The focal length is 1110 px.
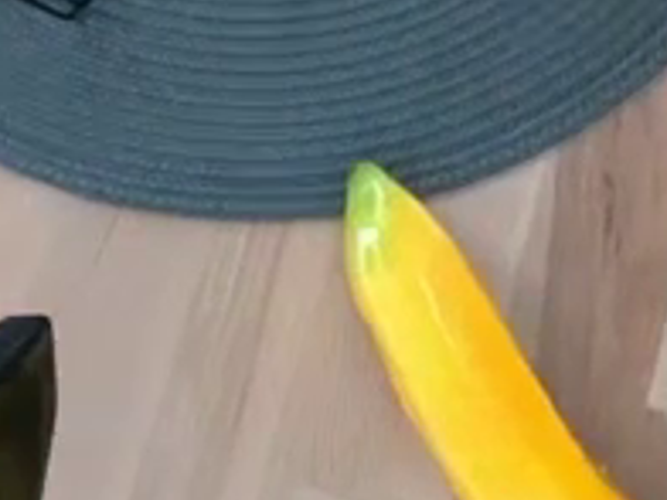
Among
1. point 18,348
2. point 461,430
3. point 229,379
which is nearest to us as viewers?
point 18,348

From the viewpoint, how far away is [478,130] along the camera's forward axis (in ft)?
1.050

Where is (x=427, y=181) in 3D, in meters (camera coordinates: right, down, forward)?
(0.027, -0.020, 0.319)

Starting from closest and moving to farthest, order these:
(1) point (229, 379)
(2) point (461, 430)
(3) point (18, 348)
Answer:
1. (3) point (18, 348)
2. (2) point (461, 430)
3. (1) point (229, 379)

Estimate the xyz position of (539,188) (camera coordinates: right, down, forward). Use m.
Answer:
(0.059, -0.018, 0.318)

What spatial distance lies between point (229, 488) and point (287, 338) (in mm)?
45

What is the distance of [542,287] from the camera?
0.315m

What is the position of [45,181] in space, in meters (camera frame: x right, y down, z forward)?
(-0.085, -0.020, 0.322)

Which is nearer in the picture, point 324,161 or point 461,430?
point 461,430

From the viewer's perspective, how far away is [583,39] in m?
0.322

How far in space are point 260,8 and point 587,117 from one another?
0.101 meters

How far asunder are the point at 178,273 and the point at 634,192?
133mm

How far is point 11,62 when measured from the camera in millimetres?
326

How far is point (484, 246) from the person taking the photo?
0.317 meters

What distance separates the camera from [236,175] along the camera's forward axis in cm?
32.1

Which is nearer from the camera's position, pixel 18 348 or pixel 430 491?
pixel 18 348

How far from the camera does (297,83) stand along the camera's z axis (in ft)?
1.060

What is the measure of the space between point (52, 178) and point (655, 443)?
0.613 feet

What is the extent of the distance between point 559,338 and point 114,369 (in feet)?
0.415

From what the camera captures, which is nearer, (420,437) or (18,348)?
(18,348)

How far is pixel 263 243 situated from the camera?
0.319 metres

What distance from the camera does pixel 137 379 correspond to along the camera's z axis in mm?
315

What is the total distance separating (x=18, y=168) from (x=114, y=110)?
0.033 metres
